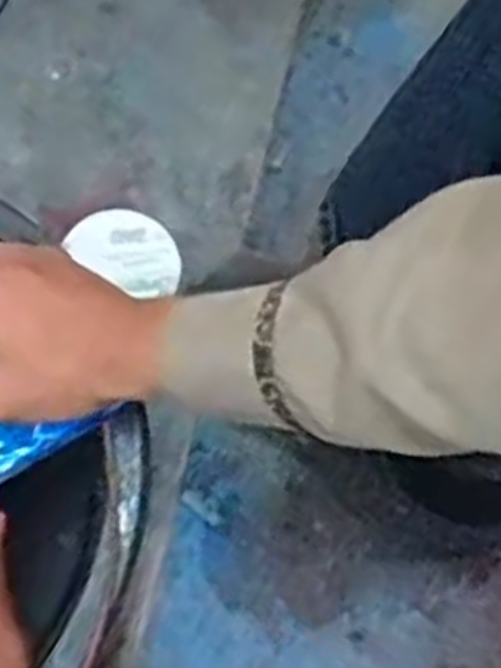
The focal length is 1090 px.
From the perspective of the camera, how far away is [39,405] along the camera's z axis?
0.493m

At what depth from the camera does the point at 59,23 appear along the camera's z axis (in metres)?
0.883

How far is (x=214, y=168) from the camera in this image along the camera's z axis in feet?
2.822

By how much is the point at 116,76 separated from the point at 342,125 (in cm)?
19.1

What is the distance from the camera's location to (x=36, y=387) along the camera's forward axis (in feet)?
1.613

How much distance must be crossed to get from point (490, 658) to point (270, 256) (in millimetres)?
320

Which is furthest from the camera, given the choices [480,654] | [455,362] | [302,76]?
[302,76]

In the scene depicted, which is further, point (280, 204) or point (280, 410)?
point (280, 204)

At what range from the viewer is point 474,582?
0.810 metres

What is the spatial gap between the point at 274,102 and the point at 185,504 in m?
0.331

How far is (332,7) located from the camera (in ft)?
3.000

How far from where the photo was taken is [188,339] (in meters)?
0.466

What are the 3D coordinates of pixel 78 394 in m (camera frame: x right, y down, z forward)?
(-0.078, 0.027, 0.494)

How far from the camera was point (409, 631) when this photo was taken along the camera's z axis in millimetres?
808

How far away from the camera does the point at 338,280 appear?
0.439 m

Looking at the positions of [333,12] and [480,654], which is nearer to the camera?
[480,654]

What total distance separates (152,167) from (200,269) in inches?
3.59

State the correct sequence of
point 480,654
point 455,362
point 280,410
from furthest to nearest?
point 480,654 → point 280,410 → point 455,362

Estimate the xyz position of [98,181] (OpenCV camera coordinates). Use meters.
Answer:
(-0.120, -0.120, 0.846)

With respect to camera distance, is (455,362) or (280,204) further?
(280,204)

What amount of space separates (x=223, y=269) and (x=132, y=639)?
274 millimetres

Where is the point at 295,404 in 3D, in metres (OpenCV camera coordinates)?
(0.018, 0.028, 0.458)

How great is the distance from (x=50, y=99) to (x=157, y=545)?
0.360 metres
